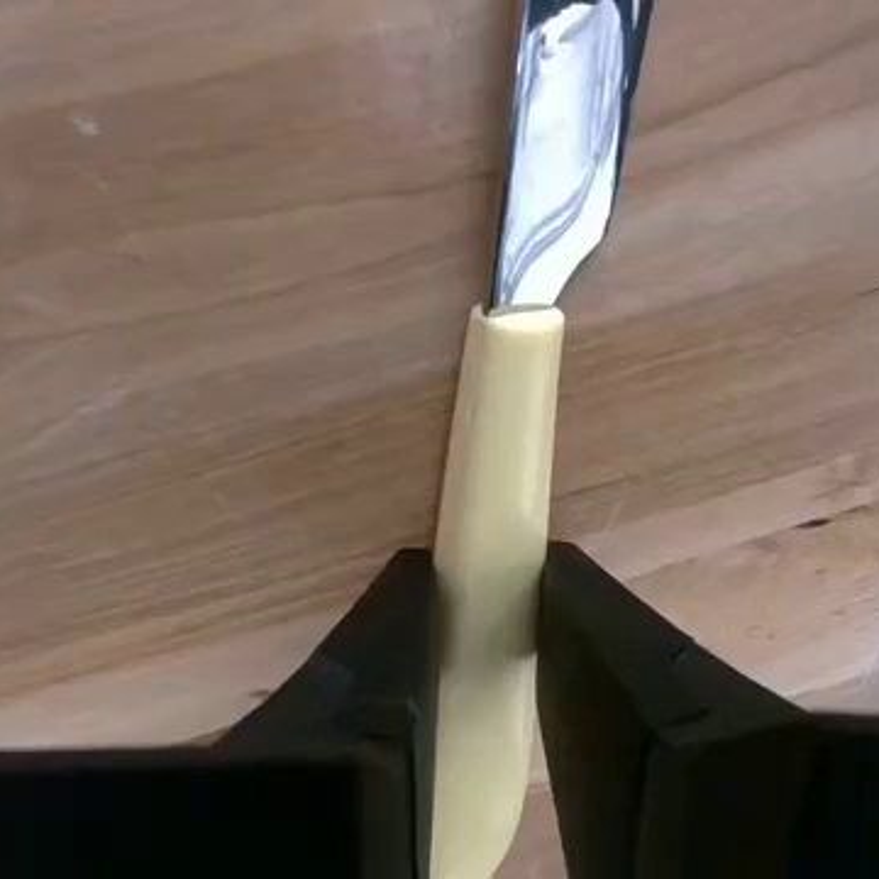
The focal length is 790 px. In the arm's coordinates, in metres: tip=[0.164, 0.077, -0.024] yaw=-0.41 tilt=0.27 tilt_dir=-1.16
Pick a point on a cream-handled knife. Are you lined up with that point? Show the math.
Cream-handled knife: pixel (494, 528)
Where the gripper would land: (479, 574)
Gap right in the picture: about -0.004 m
Gap up in the picture: about 0.019 m
Picture right, in the arm's axes = (cos(yaw), sin(yaw)) = (cos(-0.41), sin(-0.41)) = (0.917, -0.399)
Picture up, in the arm's axes = (-sin(yaw), cos(yaw)) = (0.399, 0.917)
Move = gap right * picture right + gap up * picture up = -0.004 * (0.917, -0.399) + 0.019 * (0.399, 0.917) = (0.004, 0.019) m
Goal = tip + move = (0.164, 0.077) + (0.004, 0.019) = (0.168, 0.096) m
Distance to move = sqrt(0.004^2 + 0.019^2) = 0.019 m
Lined up (within 0.02 m)? 0.019 < 0.02, so yes
